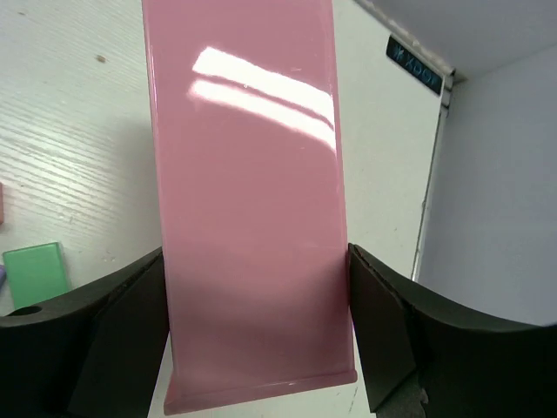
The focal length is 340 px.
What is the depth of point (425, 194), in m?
0.449
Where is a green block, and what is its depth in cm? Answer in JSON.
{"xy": [36, 272], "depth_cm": 21.3}
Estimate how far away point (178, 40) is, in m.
0.116
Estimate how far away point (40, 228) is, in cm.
24.0
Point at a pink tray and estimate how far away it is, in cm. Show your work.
Location: (242, 70)
Edge pixels: (160, 206), (343, 196)
Apparent size = √((343 − 160)² + (206 − 196)²) = 183 px
True size ≈ 6.7 cm
Distance from the camera = focal length × true size ÷ apparent size = 340 × 6.7 ÷ 183 = 12.4 cm
